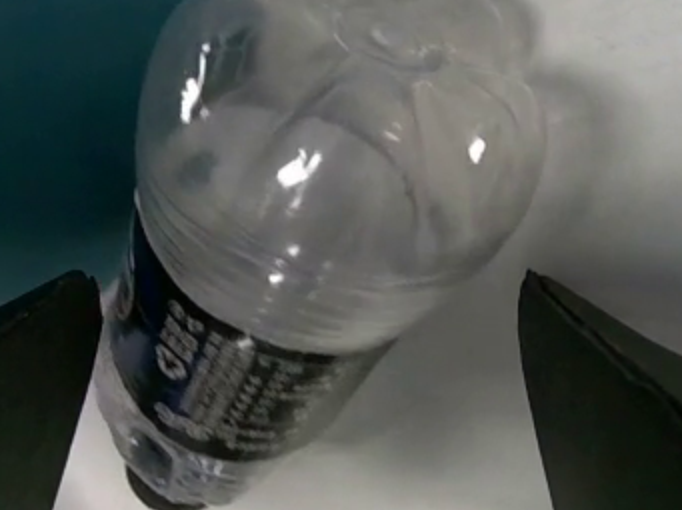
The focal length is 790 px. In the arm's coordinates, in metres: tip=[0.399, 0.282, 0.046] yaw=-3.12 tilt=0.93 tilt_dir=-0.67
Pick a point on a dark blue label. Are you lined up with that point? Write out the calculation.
Dark blue label: at (233, 381)
Where the gripper would land if lowered vertically: (309, 295)
Error right in the image: about 0.007 m, ignoring height (the point only appears left of the landing spot because of the viewpoint)
Error up in the image: about -0.005 m
Image right, in the arm's axes = (cos(yaw), sin(yaw)) = (cos(-3.12), sin(-3.12)) = (-1.000, -0.022)
Image up, in the arm's axes = (-sin(yaw), cos(yaw)) = (0.022, -1.000)
Move = error right * image right + error up * image up = 0.007 * (-1.000, -0.022) + (-0.005) * (0.022, -1.000) = (-0.007, 0.005) m
Goal = tip + move = (0.399, 0.282) + (-0.007, 0.005) = (0.392, 0.287) m
Distance to move = sqrt((-0.007)^2 + 0.005^2) = 0.009 m
Lined up (within 0.02 m)? 0.009 < 0.02, so yes
